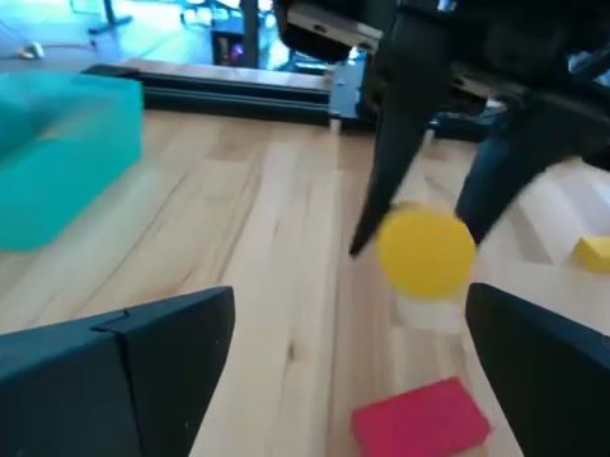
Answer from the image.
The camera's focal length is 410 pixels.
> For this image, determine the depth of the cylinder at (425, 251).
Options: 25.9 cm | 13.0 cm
13.0 cm
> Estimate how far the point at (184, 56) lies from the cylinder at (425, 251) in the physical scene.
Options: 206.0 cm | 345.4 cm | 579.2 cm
345.4 cm
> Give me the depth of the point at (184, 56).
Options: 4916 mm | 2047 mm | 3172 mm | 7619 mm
3172 mm
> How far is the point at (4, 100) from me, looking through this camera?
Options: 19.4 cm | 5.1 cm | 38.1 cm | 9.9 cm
38.1 cm
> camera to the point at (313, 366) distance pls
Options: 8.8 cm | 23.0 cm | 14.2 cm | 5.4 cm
23.0 cm
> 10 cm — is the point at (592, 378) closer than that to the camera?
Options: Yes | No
Yes
